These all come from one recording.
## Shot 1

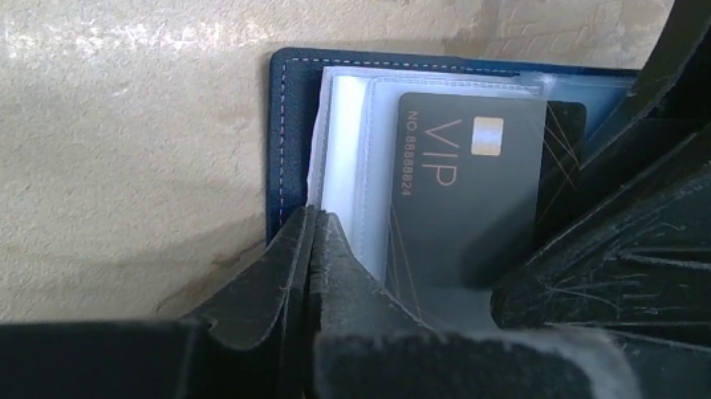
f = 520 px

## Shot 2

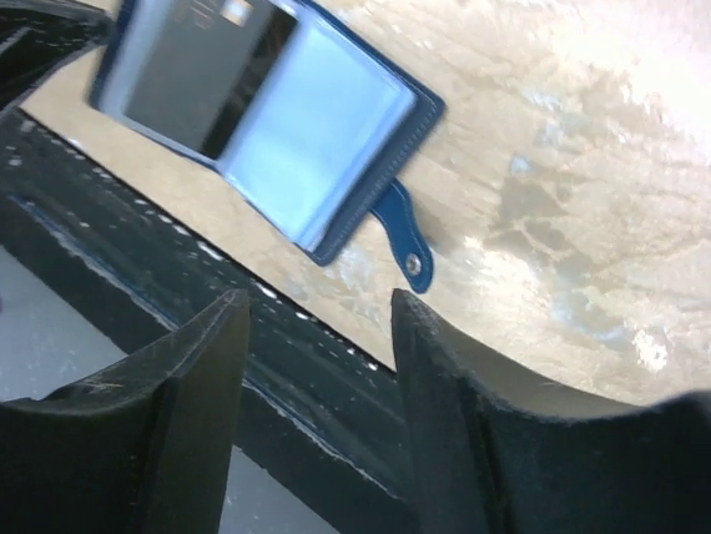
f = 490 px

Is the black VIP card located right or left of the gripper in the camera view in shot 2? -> left
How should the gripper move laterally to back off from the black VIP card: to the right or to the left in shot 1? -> left
